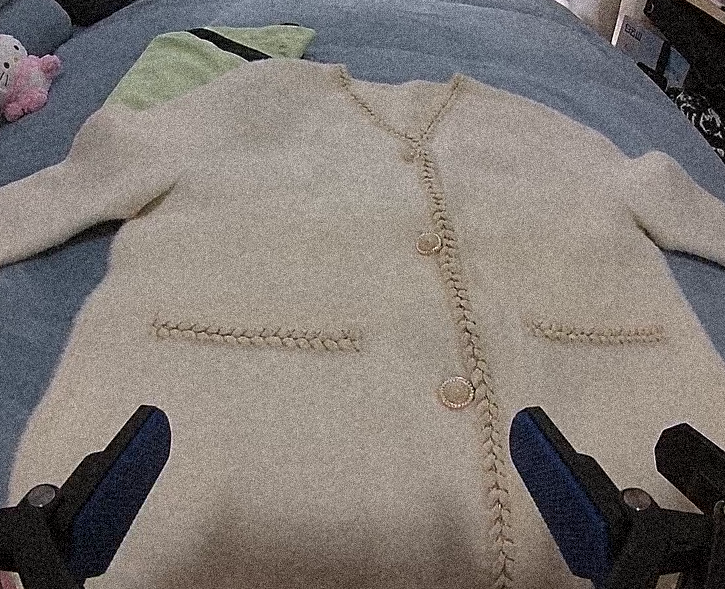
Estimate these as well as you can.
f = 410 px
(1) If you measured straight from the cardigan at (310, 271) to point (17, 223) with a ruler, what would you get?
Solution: 14.0 inches
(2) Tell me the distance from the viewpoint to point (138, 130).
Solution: 14.8 inches
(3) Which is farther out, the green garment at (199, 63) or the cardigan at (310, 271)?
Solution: the green garment
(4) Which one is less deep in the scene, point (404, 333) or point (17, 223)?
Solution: point (404, 333)
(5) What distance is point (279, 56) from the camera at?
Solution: 19.7 inches
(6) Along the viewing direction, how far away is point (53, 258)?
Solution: 12.5 inches
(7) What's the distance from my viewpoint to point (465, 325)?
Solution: 10.6 inches
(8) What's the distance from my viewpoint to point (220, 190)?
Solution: 14.2 inches
